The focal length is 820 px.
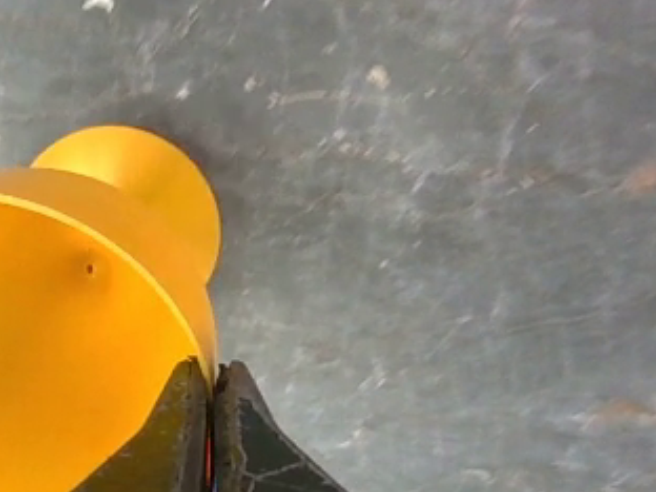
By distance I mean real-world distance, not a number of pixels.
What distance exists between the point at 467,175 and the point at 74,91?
16.0 cm

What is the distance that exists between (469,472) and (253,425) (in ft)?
0.886

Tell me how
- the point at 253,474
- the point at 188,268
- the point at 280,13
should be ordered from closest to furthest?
the point at 253,474 < the point at 188,268 < the point at 280,13

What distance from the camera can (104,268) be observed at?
22.1 cm

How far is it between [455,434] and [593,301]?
0.081 metres

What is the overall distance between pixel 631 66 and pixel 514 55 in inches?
1.95

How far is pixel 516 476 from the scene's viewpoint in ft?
1.191

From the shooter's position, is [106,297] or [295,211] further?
[295,211]

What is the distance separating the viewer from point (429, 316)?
13.71 inches

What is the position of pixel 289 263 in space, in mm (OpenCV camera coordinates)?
(-16, 7, 334)

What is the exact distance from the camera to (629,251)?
1.187 feet

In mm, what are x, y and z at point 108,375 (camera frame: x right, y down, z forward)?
(-56, 33, 203)

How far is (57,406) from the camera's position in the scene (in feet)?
0.630

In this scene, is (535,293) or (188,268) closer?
(188,268)

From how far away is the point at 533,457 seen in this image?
364mm

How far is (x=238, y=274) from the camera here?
0.331 m

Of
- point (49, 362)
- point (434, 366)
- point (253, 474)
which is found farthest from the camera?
point (434, 366)

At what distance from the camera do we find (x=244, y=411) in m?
0.116

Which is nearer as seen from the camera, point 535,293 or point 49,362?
point 49,362

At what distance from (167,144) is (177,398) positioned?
0.691 feet

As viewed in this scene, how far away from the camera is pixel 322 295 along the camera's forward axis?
33.8cm

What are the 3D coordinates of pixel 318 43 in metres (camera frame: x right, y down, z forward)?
(-0.004, -0.079, 0.328)

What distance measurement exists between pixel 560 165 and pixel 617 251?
4.5 centimetres
